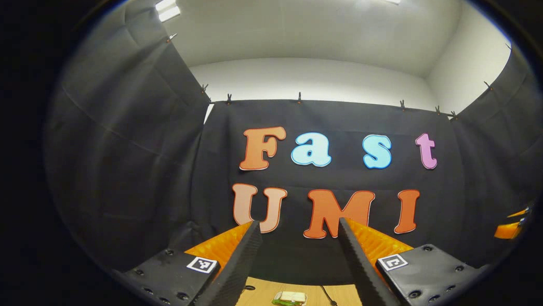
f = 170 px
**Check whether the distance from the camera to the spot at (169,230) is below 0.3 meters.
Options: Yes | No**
No

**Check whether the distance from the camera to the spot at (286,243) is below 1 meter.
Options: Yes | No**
Yes

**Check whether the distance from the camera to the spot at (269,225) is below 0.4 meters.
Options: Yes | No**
No

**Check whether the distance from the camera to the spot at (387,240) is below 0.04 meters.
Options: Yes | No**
No

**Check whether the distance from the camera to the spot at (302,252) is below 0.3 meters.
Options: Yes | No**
No

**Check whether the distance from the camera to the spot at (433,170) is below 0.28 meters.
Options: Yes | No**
No

